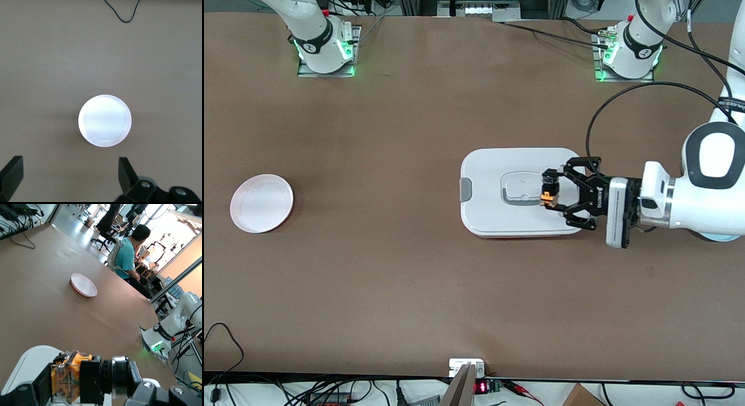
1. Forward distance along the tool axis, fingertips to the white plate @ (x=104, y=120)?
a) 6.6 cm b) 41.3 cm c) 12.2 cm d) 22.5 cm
b)
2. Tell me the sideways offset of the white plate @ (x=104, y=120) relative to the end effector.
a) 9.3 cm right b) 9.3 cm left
a)
